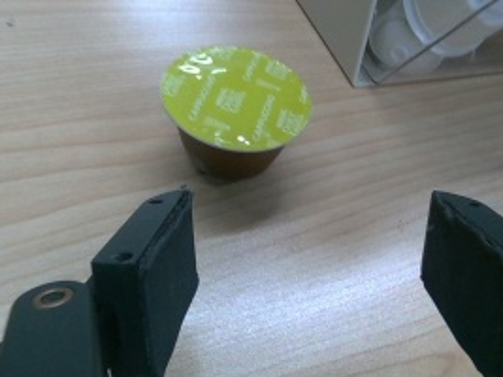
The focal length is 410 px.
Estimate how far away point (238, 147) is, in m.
0.132
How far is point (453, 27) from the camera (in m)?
0.163
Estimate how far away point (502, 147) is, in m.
0.217
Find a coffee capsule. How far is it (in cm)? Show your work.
Location: (238, 104)
Edges: (210, 48), (267, 163)
Span in the image = sqrt((267 - 210)**2 + (163 - 48)**2) = 128 px
Actual span ~ 4.8 cm
Depth = focal length * actual span / span in the image = 410 * 4.8 / 128 = 15.4 cm
